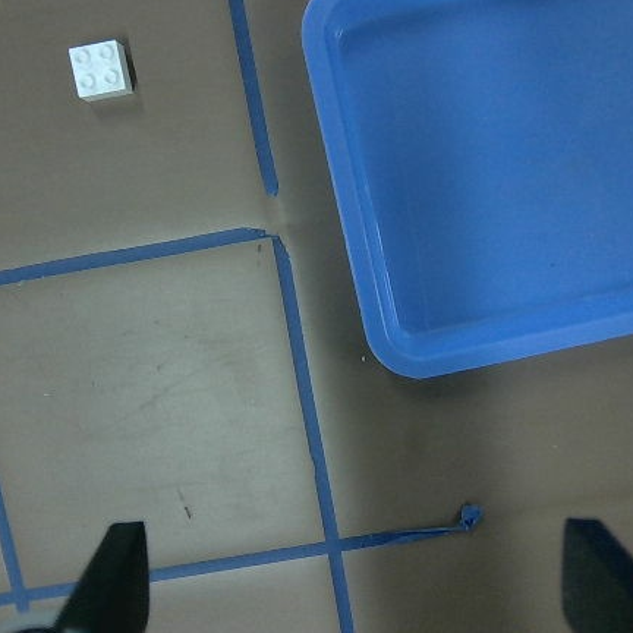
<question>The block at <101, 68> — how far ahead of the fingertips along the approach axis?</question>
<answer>12.0 inches forward.</answer>
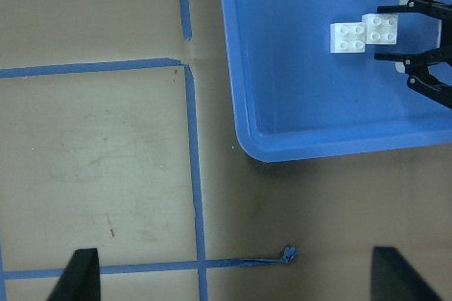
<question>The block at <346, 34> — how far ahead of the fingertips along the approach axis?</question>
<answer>12.9 inches forward.</answer>
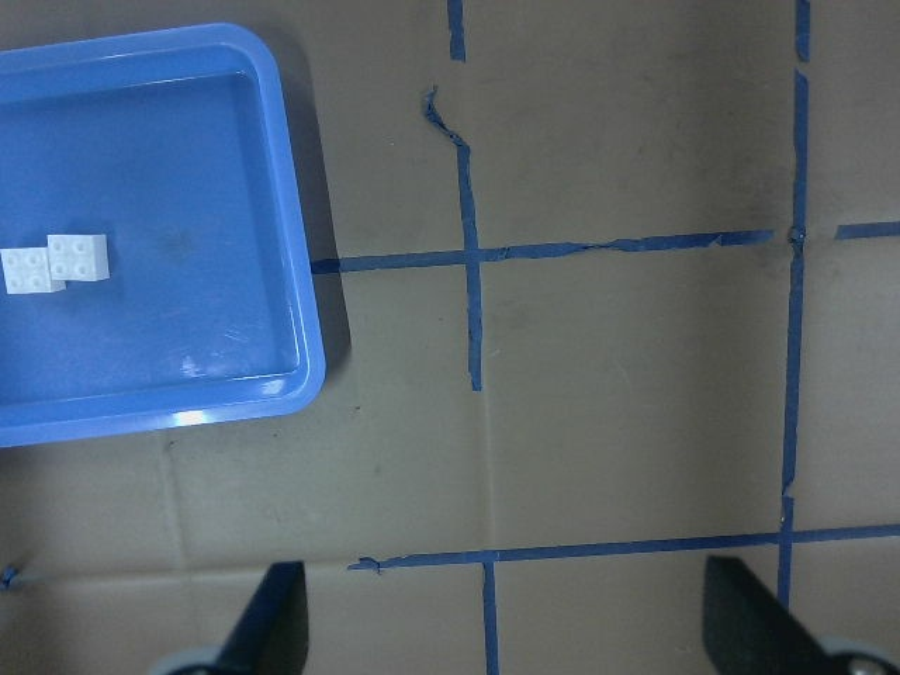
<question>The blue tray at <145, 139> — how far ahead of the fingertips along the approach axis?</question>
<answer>12.5 inches forward.</answer>
